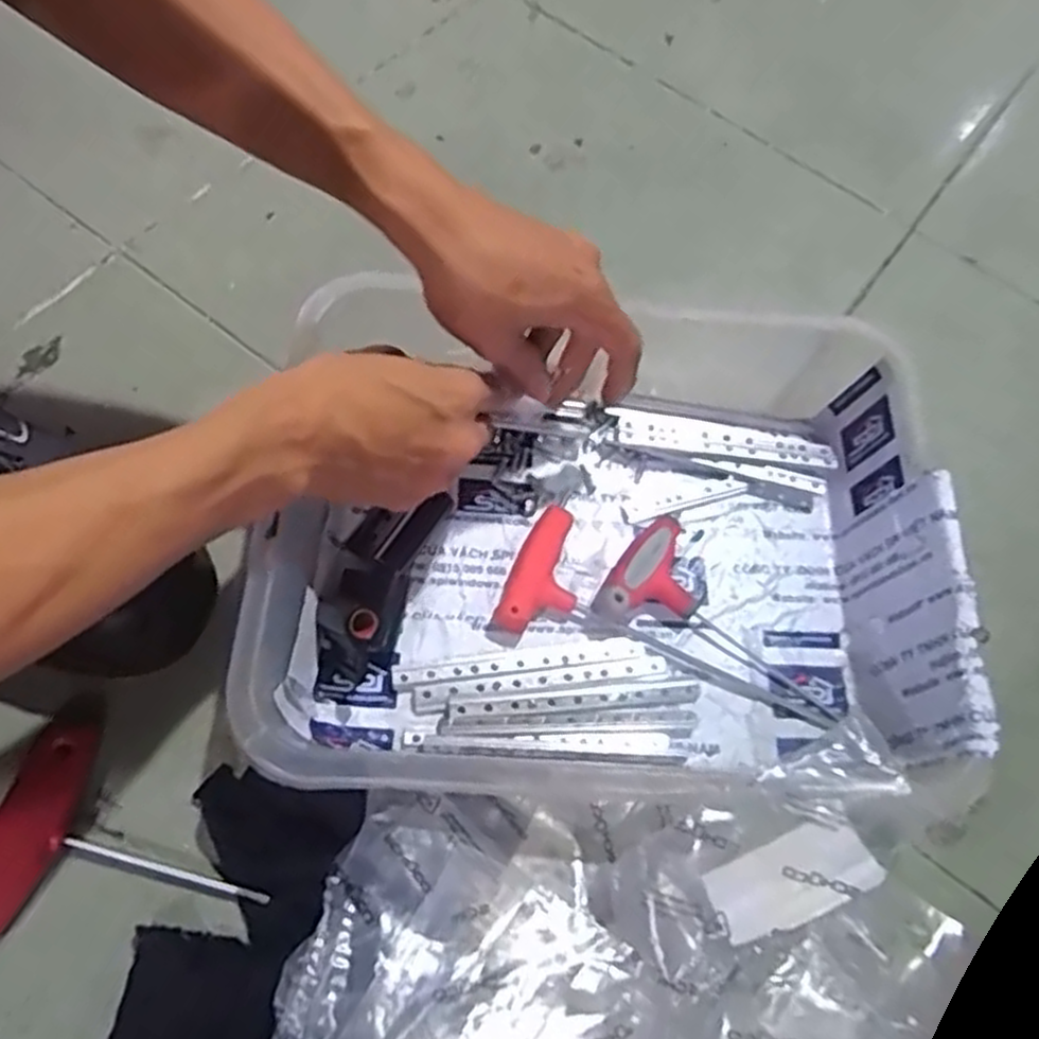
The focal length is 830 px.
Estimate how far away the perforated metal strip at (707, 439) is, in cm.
51.3
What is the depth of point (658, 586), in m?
0.453
